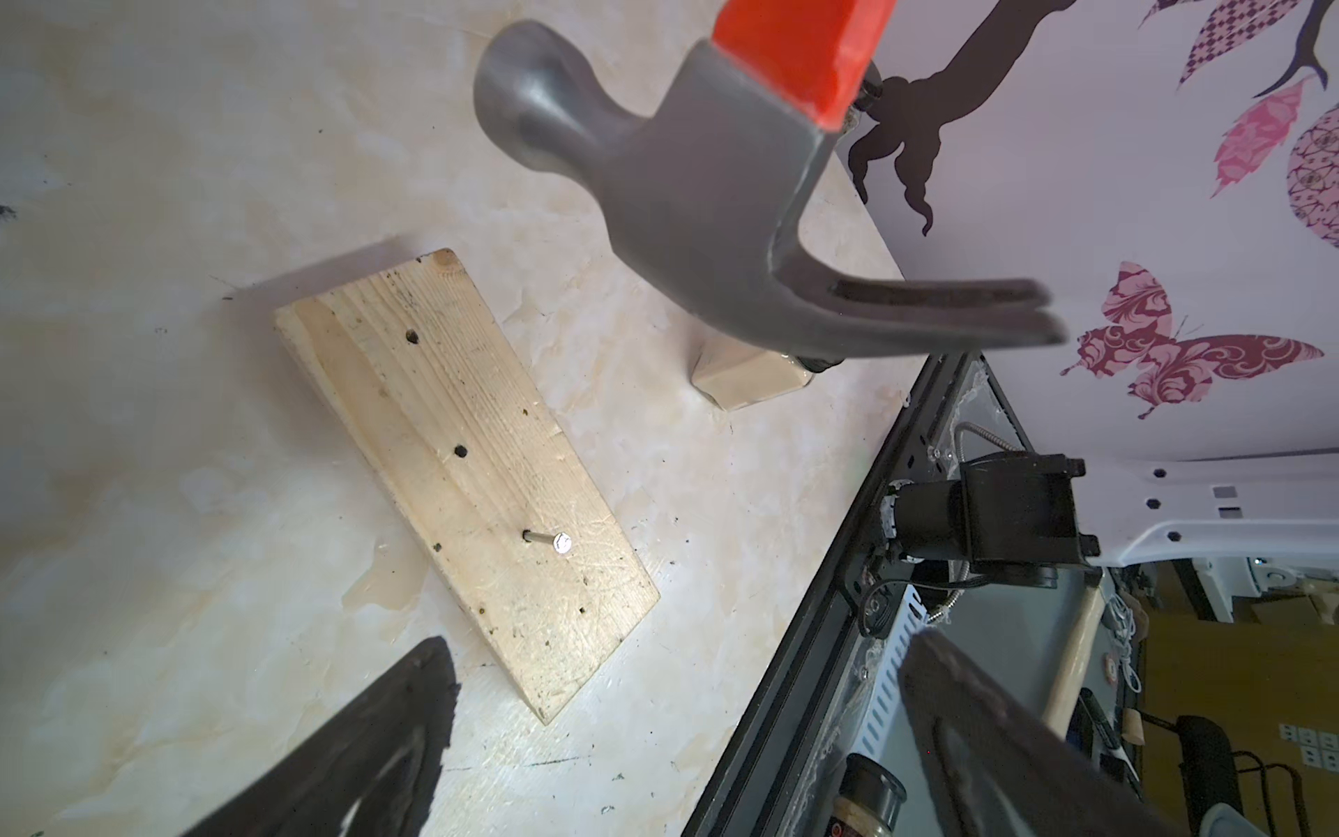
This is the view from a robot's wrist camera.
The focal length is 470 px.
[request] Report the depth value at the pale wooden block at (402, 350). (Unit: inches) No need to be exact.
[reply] approximately 8 inches
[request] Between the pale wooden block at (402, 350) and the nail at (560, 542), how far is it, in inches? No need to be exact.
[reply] approximately 4 inches
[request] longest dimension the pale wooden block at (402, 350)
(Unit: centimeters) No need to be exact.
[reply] approximately 20 centimeters
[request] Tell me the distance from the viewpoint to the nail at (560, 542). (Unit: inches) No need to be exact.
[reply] approximately 9 inches
